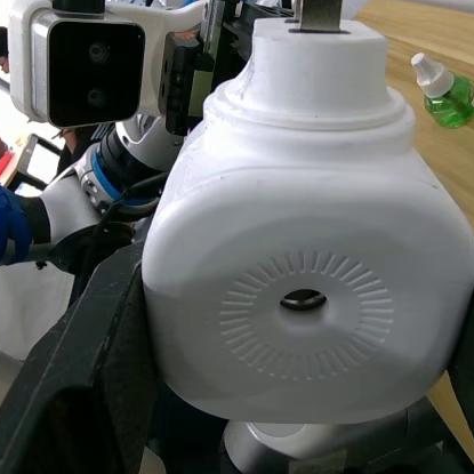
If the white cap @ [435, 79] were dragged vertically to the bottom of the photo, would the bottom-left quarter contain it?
no

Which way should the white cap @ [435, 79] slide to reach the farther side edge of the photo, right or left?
left

